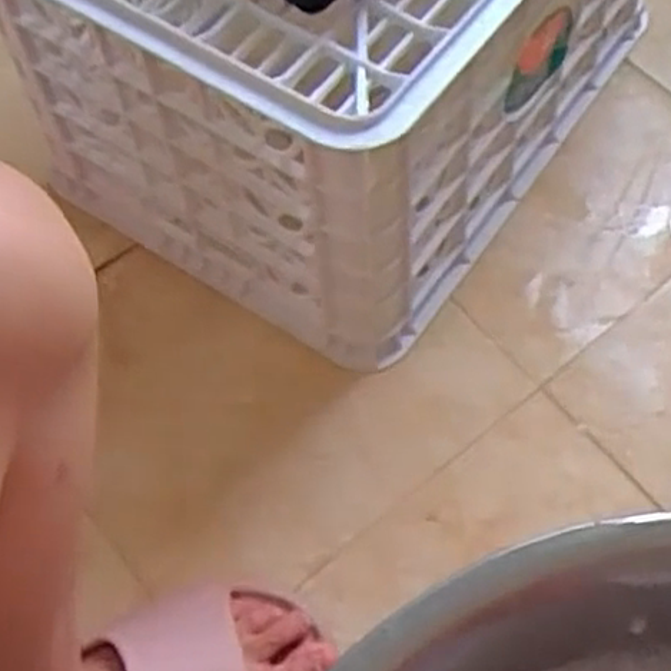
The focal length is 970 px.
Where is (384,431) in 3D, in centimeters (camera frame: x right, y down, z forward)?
(3.5, 6.7, 69.3)

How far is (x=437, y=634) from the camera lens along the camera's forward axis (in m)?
0.50

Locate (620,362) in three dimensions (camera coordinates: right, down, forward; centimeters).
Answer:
(21.8, 2.1, 72.5)

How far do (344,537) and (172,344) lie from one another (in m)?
0.19

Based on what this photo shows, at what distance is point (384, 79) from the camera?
53.5 cm

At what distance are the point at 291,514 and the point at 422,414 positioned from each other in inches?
4.48

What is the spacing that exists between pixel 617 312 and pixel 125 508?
1.284 ft

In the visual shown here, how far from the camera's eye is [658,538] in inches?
19.95

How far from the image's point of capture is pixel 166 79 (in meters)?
0.57

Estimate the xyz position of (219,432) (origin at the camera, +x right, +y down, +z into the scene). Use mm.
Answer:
(-78, 66, 693)

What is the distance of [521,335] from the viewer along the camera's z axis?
2.428 ft

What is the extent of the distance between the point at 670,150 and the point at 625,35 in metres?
0.12

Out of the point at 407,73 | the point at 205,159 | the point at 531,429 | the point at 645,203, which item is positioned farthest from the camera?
the point at 645,203

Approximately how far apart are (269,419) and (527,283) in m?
0.23

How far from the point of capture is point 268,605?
623 mm

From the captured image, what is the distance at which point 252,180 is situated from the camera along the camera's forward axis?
0.62 m

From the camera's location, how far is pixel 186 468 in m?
0.69

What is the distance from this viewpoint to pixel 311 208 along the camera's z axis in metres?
0.60

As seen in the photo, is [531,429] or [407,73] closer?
[407,73]

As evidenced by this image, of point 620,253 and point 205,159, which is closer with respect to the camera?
point 205,159

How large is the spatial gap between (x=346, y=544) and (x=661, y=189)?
0.39 metres

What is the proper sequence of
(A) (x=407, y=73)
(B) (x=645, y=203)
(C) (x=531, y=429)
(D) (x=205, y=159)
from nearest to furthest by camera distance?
(A) (x=407, y=73)
(D) (x=205, y=159)
(C) (x=531, y=429)
(B) (x=645, y=203)
